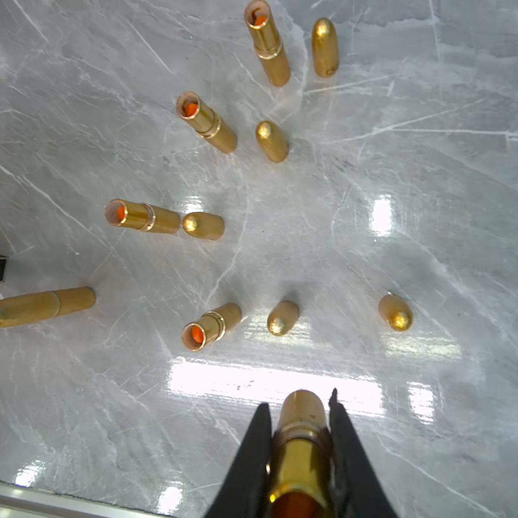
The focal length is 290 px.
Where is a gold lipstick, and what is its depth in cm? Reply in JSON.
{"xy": [301, 447], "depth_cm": 7.4}
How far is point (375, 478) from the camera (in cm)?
6.5
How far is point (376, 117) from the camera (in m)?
0.219
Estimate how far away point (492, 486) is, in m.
0.204
